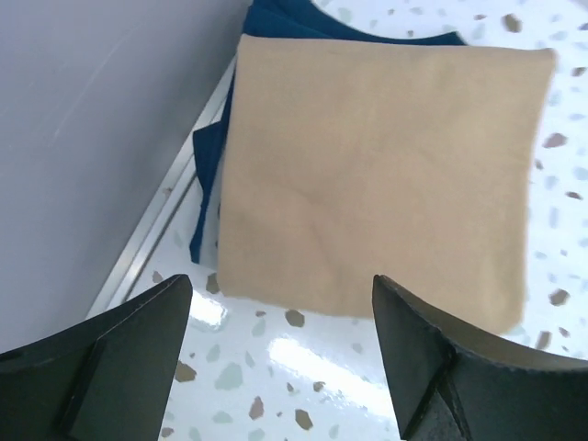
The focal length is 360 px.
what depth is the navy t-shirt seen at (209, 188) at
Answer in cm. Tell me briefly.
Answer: About 29.2 centimetres.
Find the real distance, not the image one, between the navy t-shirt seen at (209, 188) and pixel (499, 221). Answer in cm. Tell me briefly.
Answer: It's about 22.6 centimetres.
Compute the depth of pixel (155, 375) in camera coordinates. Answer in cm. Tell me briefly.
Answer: It's 11.0 centimetres away.
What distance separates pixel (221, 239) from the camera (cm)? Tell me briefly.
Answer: Roughly 26.2 centimetres from the viewpoint.
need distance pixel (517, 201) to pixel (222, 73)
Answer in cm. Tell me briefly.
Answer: Around 25.4 centimetres.
